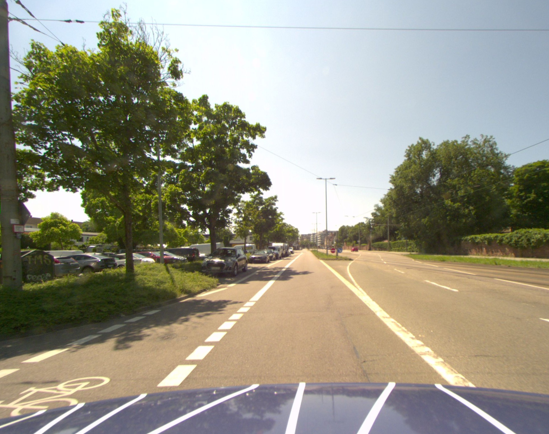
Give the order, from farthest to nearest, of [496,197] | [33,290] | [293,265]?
1. [496,197]
2. [293,265]
3. [33,290]

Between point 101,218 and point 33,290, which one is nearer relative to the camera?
point 33,290

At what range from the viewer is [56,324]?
593 centimetres

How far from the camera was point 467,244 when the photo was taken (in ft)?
102

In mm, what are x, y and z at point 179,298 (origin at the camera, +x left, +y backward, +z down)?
(3154, -9021, 2756)

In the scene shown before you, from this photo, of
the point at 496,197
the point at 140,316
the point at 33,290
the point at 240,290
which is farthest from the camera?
the point at 496,197

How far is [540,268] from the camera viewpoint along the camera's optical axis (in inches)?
524

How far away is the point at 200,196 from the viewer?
20.6 m

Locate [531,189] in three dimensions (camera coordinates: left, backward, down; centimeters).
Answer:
(-5943, -5631, -650)

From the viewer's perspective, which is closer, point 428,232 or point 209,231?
point 209,231

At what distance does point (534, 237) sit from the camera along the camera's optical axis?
20501 millimetres

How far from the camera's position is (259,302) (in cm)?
814

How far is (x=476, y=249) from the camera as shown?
2914 cm

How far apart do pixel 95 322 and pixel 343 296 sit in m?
6.57

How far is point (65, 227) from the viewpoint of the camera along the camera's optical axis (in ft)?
120

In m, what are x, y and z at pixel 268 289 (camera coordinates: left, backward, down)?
(0.21, -10.84, 3.02)

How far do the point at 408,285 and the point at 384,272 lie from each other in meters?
5.29

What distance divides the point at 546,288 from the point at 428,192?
36.9 meters

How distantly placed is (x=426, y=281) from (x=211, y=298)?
9033 mm

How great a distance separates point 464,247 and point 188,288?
34957mm

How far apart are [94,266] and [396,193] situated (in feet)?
128

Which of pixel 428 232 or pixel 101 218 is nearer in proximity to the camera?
pixel 428 232

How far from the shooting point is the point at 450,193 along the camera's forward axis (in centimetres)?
3945
